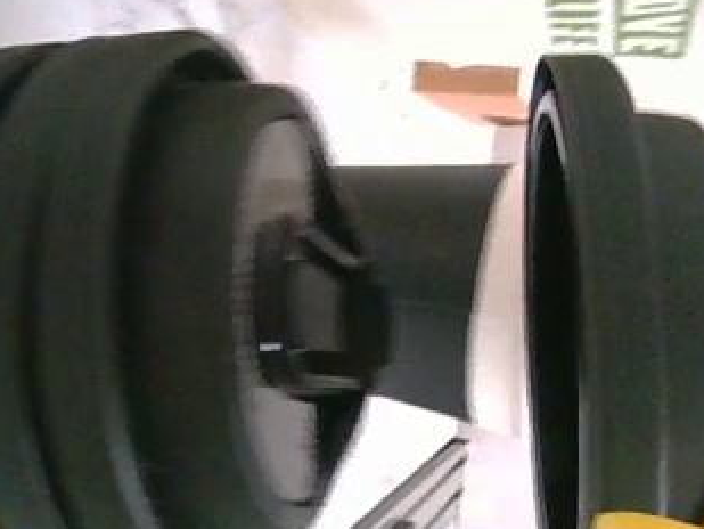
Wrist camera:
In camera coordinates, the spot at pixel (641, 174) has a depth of 4.0 in.
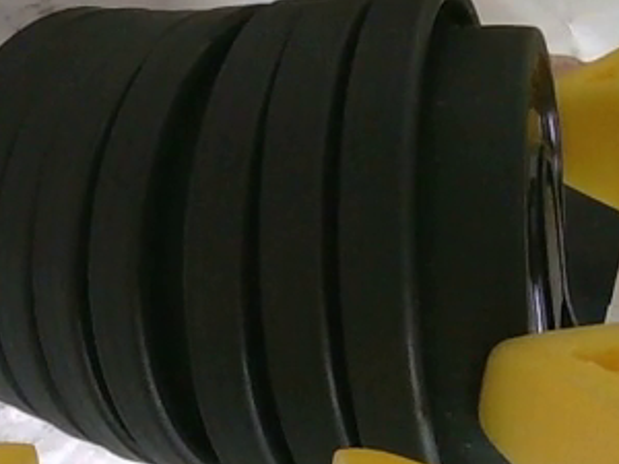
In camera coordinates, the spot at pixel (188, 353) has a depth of 4.7 in.
